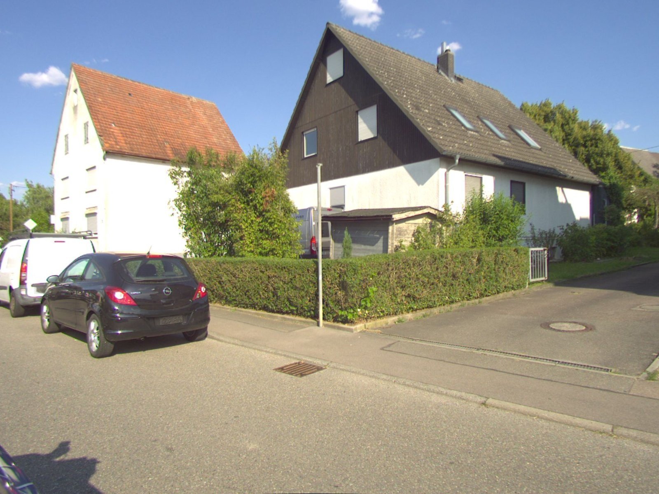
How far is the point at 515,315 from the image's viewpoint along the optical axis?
7.63 meters

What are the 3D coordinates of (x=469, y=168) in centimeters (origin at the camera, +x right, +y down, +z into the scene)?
(478, -260, 1424)

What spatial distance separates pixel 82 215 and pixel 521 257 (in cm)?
2543

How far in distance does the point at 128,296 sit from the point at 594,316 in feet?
24.6

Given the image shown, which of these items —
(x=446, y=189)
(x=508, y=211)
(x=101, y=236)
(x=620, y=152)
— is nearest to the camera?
(x=508, y=211)

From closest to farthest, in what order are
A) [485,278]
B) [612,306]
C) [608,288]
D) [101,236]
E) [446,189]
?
[612,306]
[485,278]
[608,288]
[446,189]
[101,236]

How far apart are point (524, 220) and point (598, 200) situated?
39.7 feet

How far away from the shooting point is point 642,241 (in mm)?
24091

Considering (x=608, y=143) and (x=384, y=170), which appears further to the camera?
(x=608, y=143)

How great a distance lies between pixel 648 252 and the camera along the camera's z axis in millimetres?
21318

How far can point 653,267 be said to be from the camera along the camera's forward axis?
1556 centimetres

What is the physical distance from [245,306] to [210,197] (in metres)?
3.19

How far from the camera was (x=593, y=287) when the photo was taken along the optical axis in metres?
10.7

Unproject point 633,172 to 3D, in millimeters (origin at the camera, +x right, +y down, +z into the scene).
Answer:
(22903, -5455, 31761)

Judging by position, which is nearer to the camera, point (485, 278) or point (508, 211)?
point (485, 278)

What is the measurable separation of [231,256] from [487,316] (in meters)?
6.10

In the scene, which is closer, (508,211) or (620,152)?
(508,211)

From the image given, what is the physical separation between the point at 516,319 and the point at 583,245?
12271mm

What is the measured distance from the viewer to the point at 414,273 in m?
7.83

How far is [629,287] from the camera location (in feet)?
34.2

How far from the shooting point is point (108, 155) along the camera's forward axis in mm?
22962

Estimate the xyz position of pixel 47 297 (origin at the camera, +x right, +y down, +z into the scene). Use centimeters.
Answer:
(-523, 92, 747)

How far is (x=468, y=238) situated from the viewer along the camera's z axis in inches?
430
